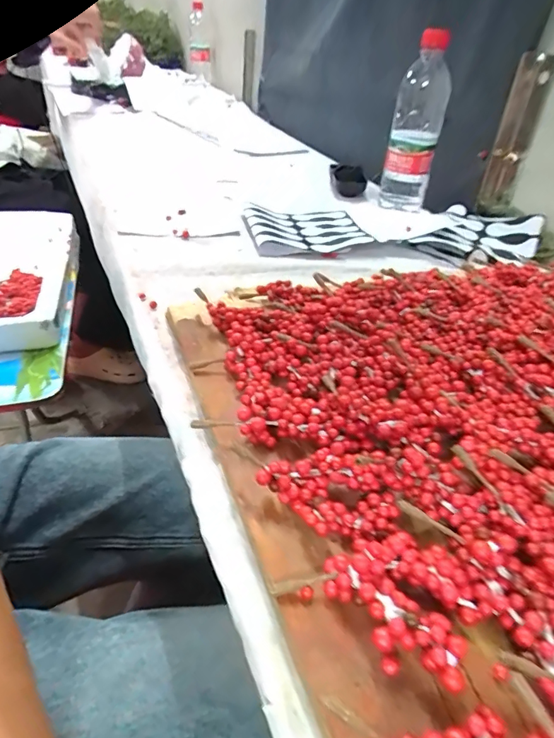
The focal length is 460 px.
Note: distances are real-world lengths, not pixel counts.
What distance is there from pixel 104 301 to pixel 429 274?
1.068 meters

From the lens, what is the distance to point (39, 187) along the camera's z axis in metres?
1.068

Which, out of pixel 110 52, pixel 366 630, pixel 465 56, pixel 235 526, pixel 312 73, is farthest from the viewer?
pixel 110 52

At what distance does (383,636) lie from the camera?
0.166 m

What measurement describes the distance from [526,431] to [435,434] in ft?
0.160

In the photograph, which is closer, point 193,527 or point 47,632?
point 47,632

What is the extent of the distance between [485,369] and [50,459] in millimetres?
391

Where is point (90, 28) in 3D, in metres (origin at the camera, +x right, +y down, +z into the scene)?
(-0.398, -0.727, 0.979)

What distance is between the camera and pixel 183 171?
1.037 meters

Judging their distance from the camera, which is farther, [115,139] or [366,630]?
[115,139]

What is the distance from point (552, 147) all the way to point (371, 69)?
317 mm

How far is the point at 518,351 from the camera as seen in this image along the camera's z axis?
326 mm

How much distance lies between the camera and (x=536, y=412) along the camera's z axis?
27.2cm

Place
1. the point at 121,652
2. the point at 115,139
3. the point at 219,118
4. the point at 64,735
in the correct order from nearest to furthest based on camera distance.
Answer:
the point at 64,735
the point at 121,652
the point at 115,139
the point at 219,118

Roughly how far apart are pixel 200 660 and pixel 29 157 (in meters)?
1.486

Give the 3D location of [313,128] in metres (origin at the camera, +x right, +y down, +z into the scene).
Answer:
(0.078, -0.519, 0.988)

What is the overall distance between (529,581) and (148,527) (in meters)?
0.362

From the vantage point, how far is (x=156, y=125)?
1.077 m

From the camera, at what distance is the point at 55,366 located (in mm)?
667

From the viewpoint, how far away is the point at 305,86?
3.273 ft

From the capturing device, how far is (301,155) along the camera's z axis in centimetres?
100.5

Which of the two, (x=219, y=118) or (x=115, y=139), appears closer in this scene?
(x=115, y=139)

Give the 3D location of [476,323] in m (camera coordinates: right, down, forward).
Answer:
(0.149, -0.034, 0.342)
